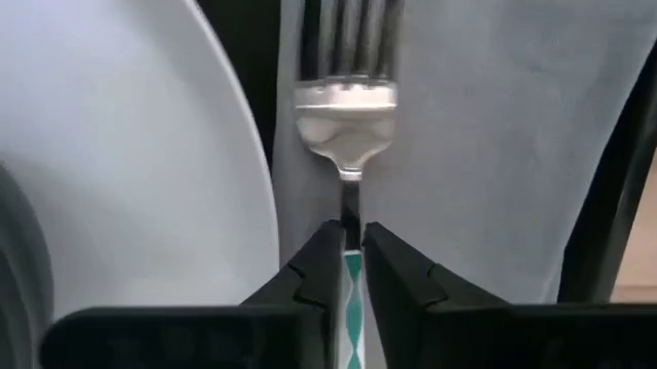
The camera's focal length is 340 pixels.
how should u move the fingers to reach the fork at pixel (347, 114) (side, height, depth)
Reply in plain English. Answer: The end effector reaches the fork at pixel (347, 114) with its fingertips after moving 0.4 cm left, 4.0 cm up and 0.7 cm forward.
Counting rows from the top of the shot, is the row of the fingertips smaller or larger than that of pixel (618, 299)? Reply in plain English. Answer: The row number is smaller for the fingertips.
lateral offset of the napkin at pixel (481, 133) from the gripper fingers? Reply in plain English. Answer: Laterally, the napkin at pixel (481, 133) lies away from the gripper tips by 4.7 cm right.
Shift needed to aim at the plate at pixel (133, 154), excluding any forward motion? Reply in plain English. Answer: To center the plate at pixel (133, 154) on the tool axis, the gripper moves 7.8 cm left and 2.4 cm up.
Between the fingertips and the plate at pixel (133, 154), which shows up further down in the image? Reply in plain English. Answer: In the image, the fingertips appear further down.
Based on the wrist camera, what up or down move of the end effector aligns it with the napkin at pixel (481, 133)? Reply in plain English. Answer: The gripper's vertical error to the napkin at pixel (481, 133), expressed in its own frame, is 3.0 cm up.
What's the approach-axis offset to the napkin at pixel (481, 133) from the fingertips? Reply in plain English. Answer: Depth-wise, along the approach, the napkin at pixel (481, 133) lies in front of the fingers by 2.6 cm.
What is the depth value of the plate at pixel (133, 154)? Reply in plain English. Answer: Along the camera's viewing axis, the plate at pixel (133, 154) is 11.7 cm out.
